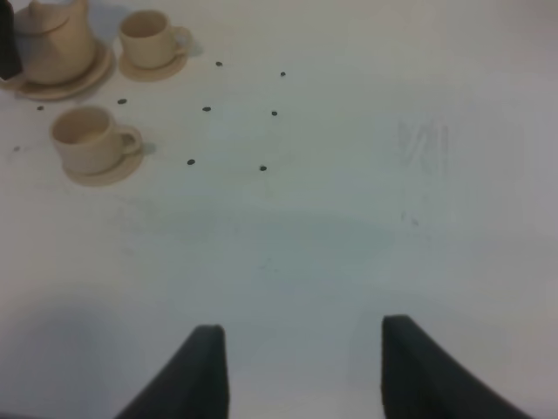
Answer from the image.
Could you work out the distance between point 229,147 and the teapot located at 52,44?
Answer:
I get 186 mm.
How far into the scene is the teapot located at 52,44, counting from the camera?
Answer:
About 487 mm from the camera.
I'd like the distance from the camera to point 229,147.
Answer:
That's 479 mm.
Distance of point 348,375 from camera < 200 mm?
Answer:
No.
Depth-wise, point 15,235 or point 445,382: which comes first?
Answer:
Point 445,382 is closest.
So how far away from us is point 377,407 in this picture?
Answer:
Somewhere near 336 mm.
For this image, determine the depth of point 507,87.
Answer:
Maybe 525 mm.
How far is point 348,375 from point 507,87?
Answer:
approx 339 mm
